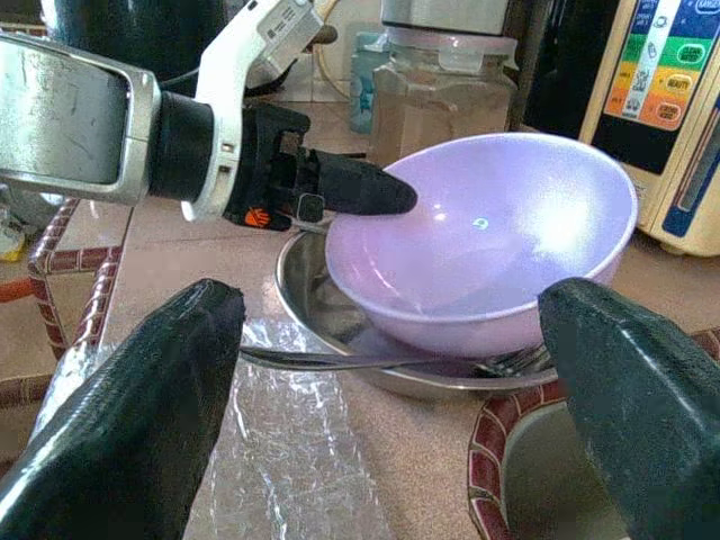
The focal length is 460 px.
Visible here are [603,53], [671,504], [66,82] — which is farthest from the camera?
[603,53]

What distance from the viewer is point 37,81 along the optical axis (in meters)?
0.158

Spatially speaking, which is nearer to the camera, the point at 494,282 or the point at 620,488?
the point at 620,488

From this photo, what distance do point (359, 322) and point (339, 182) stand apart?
8.3cm

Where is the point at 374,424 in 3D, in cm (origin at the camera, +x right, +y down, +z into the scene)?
(0.7, 7.1, 20.0)

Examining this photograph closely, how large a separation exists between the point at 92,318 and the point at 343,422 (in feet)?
0.527

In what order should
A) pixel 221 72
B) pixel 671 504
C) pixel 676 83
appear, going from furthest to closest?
pixel 676 83
pixel 221 72
pixel 671 504

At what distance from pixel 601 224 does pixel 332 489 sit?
168 mm

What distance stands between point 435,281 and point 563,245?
70mm

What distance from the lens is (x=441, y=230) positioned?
277 millimetres

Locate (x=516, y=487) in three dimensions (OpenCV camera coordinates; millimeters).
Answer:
(75, 106, 212)

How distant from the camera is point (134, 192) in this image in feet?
0.606

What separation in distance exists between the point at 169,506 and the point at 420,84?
1.274 feet

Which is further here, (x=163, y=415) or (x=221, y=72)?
(x=221, y=72)

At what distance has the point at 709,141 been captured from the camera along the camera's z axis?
30.0cm

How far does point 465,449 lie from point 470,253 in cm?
11.4

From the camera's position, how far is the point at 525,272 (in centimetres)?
23.3

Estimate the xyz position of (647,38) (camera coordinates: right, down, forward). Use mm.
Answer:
(214, -168, 331)

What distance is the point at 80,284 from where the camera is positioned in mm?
318

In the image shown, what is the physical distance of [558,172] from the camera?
24.0 cm

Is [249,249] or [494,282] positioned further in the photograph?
[249,249]

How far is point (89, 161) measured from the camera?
171mm

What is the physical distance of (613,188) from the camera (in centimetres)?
20.7
